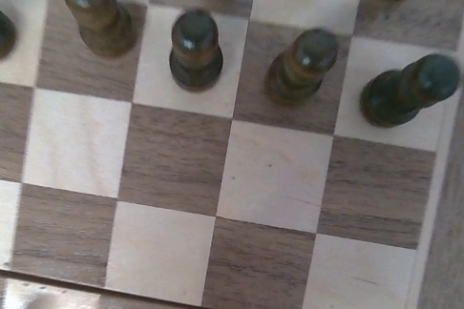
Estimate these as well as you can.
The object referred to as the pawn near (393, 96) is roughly 2.6 cm long.
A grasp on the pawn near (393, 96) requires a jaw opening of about 1.1 cm.
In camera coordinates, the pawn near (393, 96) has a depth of 9.5 cm.
